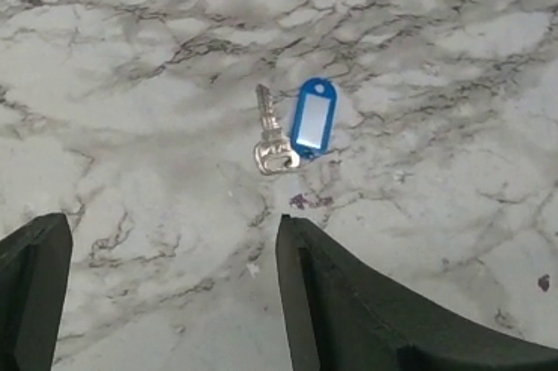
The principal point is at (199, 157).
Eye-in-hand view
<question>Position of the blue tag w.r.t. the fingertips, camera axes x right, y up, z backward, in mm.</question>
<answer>(77, 54, -194)</answer>
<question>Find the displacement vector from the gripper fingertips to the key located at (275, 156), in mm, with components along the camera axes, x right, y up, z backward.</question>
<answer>(51, 19, -189)</answer>
